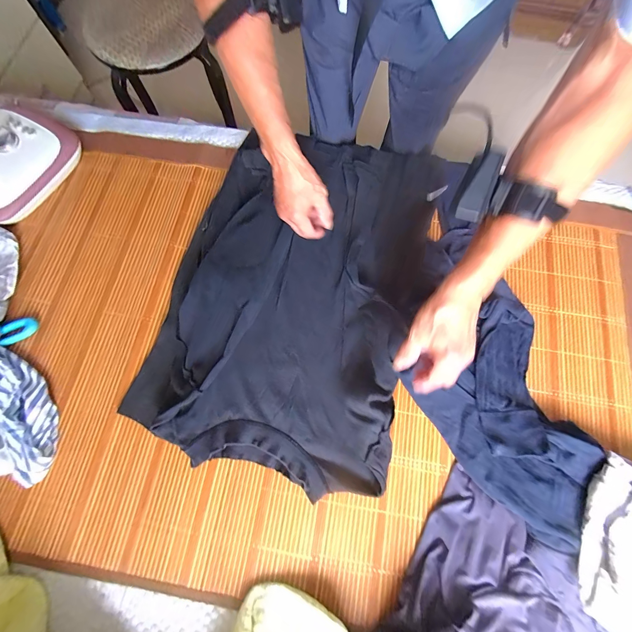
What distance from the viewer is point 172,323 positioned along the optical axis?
480mm

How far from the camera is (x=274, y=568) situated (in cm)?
40.1

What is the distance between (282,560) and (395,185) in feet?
2.158

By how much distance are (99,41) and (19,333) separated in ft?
2.389

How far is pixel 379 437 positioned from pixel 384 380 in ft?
0.277

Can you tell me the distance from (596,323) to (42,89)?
1794 millimetres

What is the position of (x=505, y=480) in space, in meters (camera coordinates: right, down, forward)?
(0.272, 0.237, 0.414)

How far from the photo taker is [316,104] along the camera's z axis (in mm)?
566

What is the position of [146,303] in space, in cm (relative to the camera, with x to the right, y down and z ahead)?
(-30.0, -2.2, 50.9)

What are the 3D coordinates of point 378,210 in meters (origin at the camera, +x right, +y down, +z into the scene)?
(0.119, -0.199, 0.546)

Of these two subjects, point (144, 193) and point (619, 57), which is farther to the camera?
point (144, 193)

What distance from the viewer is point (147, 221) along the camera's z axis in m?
0.558

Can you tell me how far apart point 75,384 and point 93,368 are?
0.036 metres

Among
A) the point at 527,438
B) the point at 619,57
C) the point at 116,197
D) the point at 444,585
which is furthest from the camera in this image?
the point at 116,197

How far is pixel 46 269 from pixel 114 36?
2.030 feet

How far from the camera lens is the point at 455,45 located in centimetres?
47.4

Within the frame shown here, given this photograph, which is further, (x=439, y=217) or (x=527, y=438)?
(x=439, y=217)

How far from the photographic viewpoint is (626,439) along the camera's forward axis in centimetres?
44.4

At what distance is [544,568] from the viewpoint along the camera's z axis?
1.269 feet

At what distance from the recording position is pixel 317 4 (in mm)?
440

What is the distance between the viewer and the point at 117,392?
1.529 ft

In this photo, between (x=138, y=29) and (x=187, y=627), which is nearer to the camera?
(x=187, y=627)

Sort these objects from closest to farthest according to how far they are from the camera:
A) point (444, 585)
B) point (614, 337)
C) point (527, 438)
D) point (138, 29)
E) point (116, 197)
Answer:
point (444, 585) → point (527, 438) → point (614, 337) → point (116, 197) → point (138, 29)
